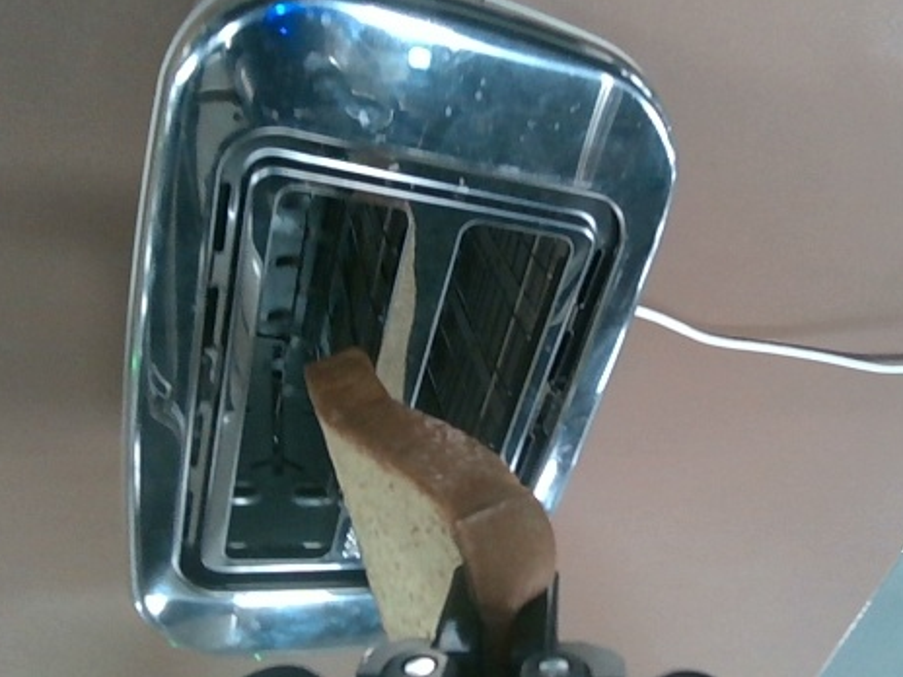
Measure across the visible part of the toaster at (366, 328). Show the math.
Real span: about 15.4 cm
Edge pixels: (134, 256), (599, 400)
Span in the image = sqrt((599 - 134)^2 + (400 - 256)^2) = 487 px
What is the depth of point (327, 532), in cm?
27.9
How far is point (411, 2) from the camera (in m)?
0.19
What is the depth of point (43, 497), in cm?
42.6
